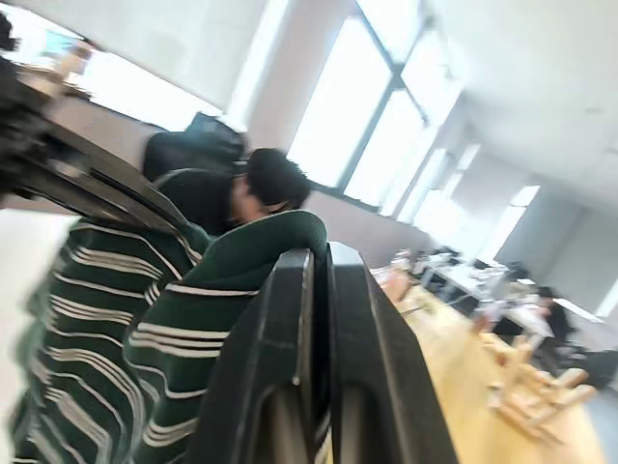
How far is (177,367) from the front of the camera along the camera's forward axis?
10.2cm

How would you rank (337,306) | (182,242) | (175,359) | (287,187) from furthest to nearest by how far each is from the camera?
(287,187) > (182,242) > (175,359) > (337,306)

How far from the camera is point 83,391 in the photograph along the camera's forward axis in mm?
171

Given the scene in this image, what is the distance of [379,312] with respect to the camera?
0.214 feet

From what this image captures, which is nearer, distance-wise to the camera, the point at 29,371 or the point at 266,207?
the point at 29,371

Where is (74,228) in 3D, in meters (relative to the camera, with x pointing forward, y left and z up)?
(0.170, 0.139, 0.010)

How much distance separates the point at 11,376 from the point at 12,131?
1.437 ft

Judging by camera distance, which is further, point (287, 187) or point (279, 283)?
point (287, 187)

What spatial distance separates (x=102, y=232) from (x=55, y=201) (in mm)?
26

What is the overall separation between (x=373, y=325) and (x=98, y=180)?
161mm

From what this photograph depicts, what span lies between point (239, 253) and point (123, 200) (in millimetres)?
91

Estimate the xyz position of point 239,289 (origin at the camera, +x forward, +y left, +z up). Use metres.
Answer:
(0.106, 0.027, -0.015)

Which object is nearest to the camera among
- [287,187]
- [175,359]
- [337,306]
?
[337,306]

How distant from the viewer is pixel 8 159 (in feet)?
0.450

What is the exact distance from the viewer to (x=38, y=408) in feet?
0.601

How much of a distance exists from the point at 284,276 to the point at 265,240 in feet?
0.123

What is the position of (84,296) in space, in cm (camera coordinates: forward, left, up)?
(16.9, 13.3, -2.9)

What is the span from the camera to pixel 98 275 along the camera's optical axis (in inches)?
6.59

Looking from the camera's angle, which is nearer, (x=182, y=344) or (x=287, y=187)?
(x=182, y=344)

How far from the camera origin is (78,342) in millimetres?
172

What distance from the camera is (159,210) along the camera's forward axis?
160mm

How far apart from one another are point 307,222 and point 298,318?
0.047 metres

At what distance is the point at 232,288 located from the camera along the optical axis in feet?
0.349
